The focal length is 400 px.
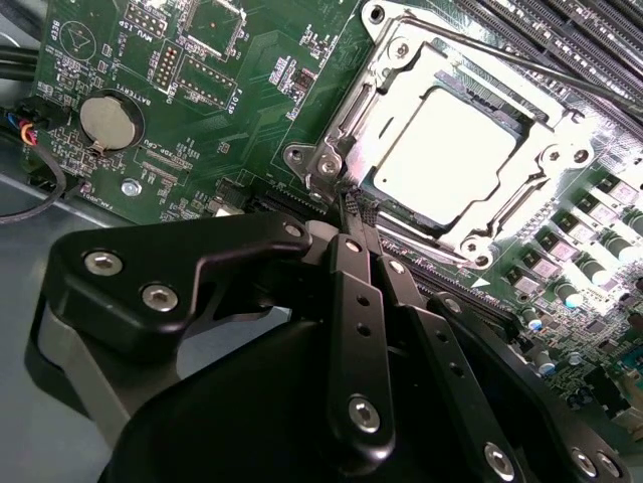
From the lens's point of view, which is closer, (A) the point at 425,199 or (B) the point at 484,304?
(A) the point at 425,199

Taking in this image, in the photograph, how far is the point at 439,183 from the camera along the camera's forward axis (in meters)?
0.15

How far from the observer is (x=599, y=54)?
0.13m

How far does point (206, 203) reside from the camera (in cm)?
16.7

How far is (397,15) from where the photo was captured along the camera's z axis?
0.13m

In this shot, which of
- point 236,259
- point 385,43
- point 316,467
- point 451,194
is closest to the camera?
point 316,467

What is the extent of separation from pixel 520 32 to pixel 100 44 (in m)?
0.14

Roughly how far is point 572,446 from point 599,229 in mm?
118

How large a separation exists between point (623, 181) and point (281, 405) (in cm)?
15.5

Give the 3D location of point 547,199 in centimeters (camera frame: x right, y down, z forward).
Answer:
(9.2, -1.6, 16.0)

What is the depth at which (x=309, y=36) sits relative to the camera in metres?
0.13

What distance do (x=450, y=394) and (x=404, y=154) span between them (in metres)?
0.09

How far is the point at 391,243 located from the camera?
0.17 meters

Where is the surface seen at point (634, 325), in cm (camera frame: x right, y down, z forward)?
(15.0, 4.2, 18.8)

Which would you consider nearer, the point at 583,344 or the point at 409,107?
the point at 409,107

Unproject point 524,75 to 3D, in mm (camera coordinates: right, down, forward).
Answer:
(71, -56, 137)

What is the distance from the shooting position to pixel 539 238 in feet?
0.56

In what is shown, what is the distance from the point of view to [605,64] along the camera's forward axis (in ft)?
0.44

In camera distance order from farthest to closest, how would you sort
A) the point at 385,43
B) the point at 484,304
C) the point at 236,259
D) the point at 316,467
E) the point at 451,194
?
the point at 484,304 → the point at 451,194 → the point at 385,43 → the point at 236,259 → the point at 316,467

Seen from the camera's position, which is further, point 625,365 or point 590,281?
point 625,365

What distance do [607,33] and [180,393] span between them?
0.530 ft

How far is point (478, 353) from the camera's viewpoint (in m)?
0.10

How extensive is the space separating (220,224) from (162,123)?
0.07 m
